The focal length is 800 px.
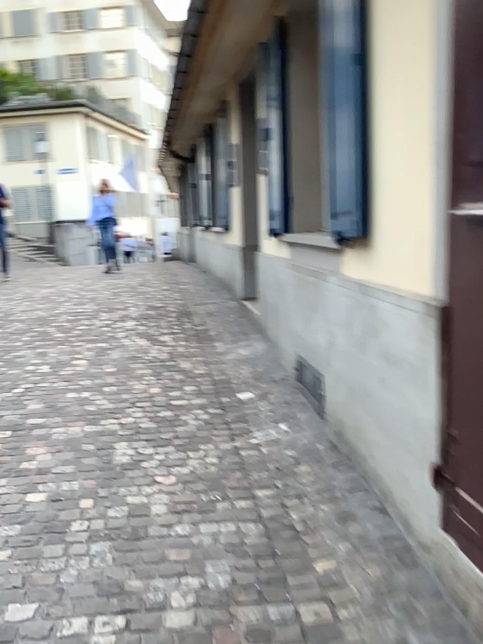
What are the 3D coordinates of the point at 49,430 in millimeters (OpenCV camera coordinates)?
(-1032, 582, 4225)

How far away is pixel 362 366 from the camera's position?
3.22 m

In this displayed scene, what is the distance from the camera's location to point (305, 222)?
4387mm

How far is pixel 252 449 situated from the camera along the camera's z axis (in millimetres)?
3874

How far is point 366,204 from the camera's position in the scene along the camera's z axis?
307 cm

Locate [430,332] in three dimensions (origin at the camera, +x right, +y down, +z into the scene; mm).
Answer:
(571, 33, 2447)

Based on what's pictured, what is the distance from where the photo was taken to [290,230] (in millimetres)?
4756

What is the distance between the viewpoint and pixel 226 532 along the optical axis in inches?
118

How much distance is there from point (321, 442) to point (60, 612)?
1.78m

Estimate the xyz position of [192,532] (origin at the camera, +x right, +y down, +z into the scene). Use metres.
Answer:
(-0.19, 0.80, 2.99)

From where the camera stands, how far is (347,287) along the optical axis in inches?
134

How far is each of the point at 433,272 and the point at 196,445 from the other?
6.17 ft

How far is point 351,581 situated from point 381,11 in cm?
192

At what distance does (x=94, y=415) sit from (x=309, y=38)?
2.37 metres

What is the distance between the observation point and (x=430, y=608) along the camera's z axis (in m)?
2.37

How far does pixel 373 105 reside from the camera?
2919 mm
